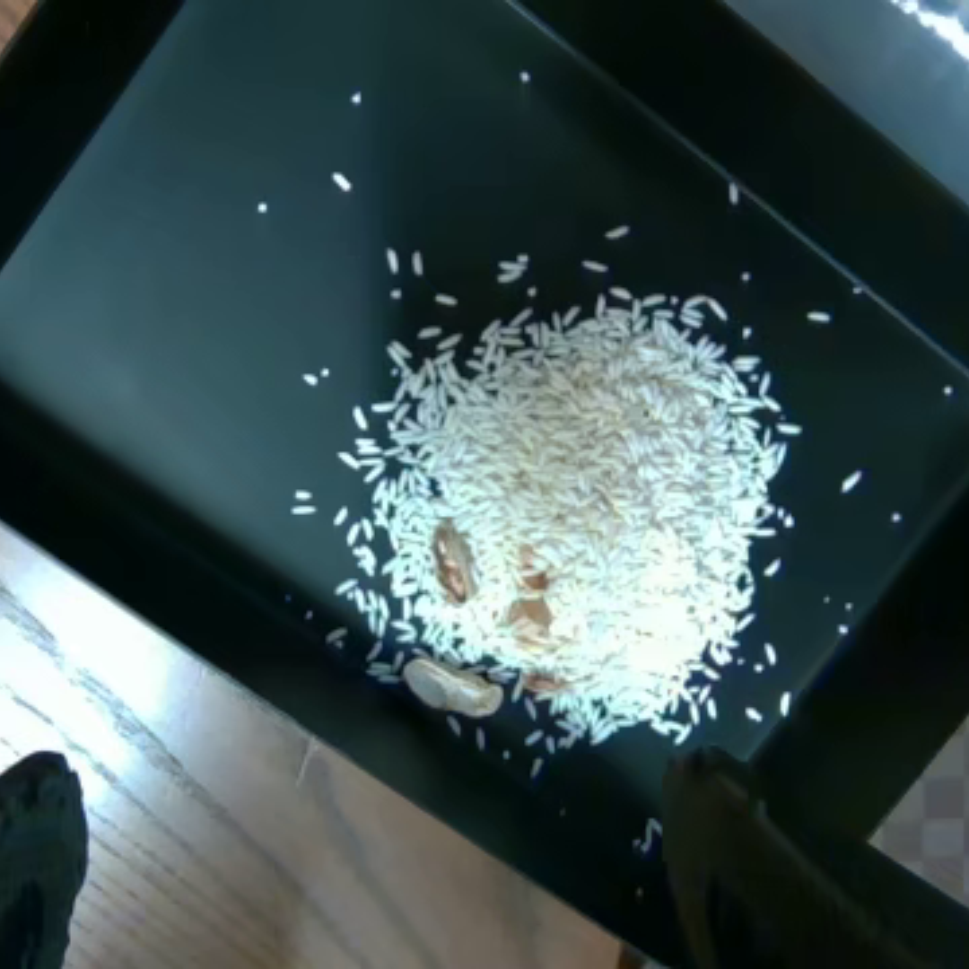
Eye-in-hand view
Measure the gap from the fingertips to the black tray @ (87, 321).
(A) 262 mm
(B) 169 mm
(C) 406 mm
(B) 169 mm
